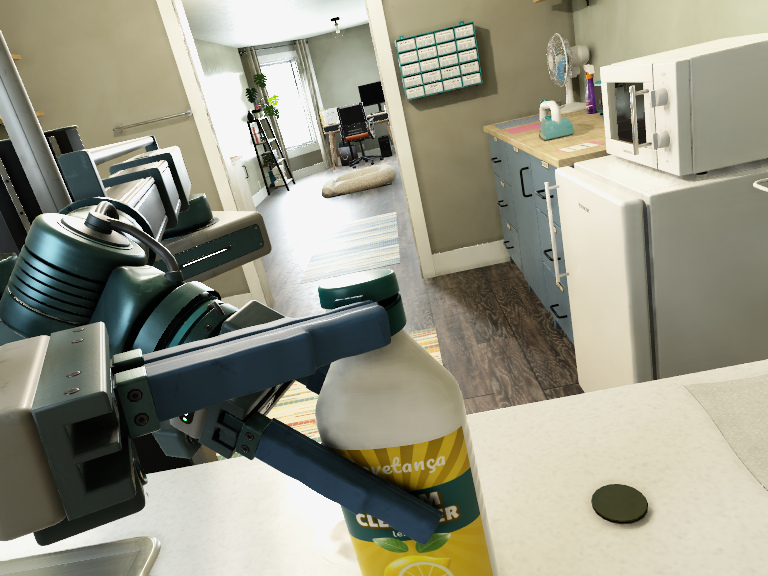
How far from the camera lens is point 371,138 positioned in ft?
33.18

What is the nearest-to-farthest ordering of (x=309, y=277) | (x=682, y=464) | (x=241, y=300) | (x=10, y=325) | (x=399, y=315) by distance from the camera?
(x=399, y=315)
(x=10, y=325)
(x=682, y=464)
(x=241, y=300)
(x=309, y=277)

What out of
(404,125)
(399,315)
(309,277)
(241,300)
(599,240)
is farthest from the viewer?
(309,277)

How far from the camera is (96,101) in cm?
324.4

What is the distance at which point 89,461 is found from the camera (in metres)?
0.19

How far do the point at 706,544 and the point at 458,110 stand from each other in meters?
3.15

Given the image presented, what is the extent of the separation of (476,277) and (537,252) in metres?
0.88

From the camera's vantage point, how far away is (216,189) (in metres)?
3.42

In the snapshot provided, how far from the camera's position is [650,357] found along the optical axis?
55.66 inches

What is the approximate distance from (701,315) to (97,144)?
329.6 centimetres

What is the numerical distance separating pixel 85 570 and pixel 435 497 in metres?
0.32

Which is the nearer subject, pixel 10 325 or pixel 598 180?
pixel 10 325

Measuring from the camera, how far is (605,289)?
1.52 metres

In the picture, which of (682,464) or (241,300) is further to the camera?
(241,300)

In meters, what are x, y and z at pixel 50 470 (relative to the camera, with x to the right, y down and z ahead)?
(-0.099, 0.054, 0.166)

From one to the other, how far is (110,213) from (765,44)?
4.543 ft

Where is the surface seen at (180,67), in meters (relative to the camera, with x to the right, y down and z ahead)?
(-1.152, -1.249, 3.162)

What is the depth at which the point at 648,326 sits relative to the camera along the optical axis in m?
1.38

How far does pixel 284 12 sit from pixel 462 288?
15.507 feet

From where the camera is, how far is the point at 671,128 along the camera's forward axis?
129.2 cm

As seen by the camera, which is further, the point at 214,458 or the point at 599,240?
the point at 599,240

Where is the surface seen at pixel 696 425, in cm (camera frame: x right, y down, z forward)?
(24.9, 11.0, 44.5)

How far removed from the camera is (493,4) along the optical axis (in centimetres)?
306.2
